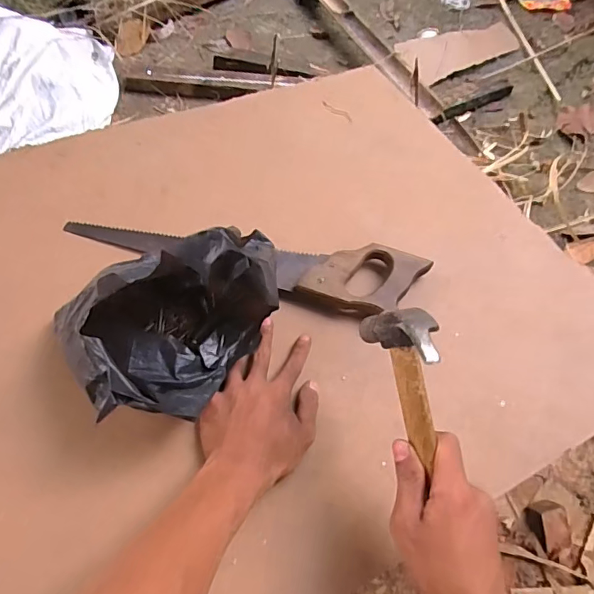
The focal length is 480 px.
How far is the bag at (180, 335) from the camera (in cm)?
46.0
